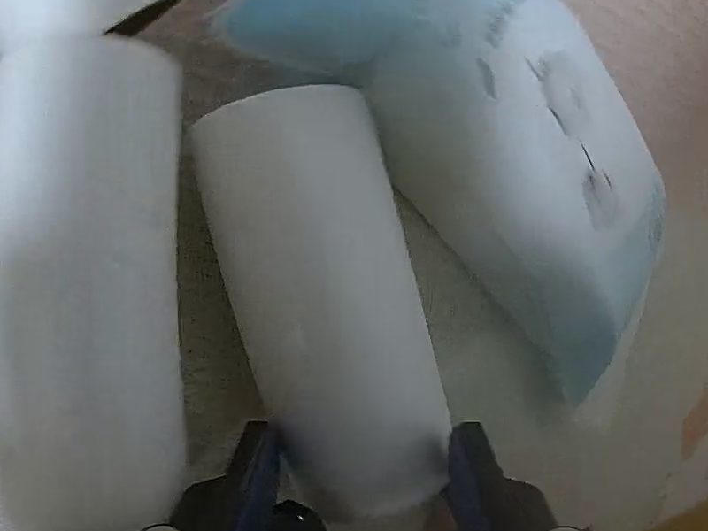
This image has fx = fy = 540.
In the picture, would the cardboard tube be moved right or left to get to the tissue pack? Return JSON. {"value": "right"}
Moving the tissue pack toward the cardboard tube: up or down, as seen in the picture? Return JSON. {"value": "down"}
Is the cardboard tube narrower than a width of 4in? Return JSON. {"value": true}
